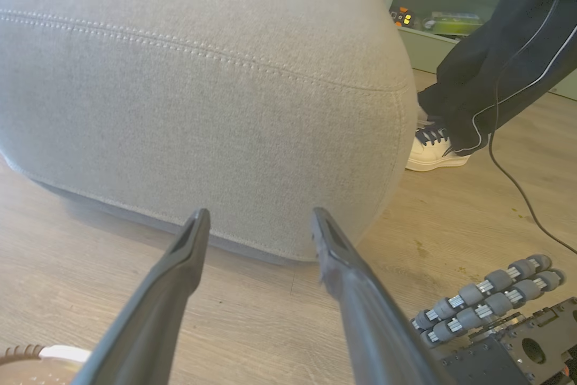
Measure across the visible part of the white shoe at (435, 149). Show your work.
Physical size ≈ 12.7 cm
Edge pixels: (432, 123), (438, 167)
Size in the image = √((438 − 432)² + (167 − 123)²) = 44 px
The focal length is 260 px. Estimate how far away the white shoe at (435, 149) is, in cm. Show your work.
Distance from the camera = focal length × physical size ÷ size in the image = 260 × 12.7 ÷ 44 = 75.0 cm
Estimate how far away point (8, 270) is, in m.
0.39
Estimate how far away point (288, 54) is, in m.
0.22
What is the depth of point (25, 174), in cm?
38.4
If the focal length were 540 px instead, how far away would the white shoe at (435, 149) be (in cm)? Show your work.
Distance from the camera = focal length × physical size ÷ size in the image = 540 × 12.7 ÷ 44 = 155.9 cm
